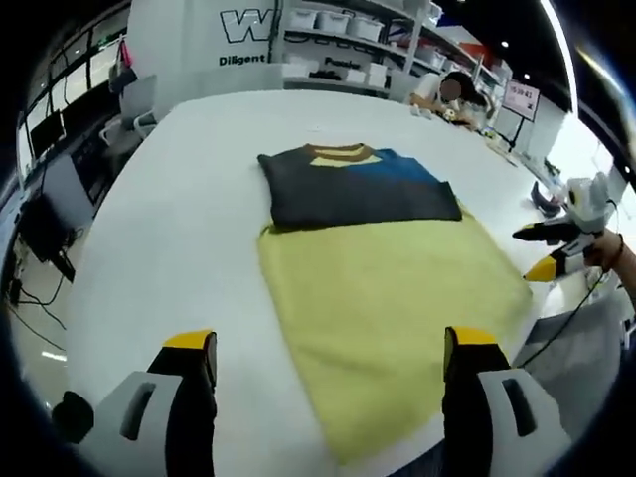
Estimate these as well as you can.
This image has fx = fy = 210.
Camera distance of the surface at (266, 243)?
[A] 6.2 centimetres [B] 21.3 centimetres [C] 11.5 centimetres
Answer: B
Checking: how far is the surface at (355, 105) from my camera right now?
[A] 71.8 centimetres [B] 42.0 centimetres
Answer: A
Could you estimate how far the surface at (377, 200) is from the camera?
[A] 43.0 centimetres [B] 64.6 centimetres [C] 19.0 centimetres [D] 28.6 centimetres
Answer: D
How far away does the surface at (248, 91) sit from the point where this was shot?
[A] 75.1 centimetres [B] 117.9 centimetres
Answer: A
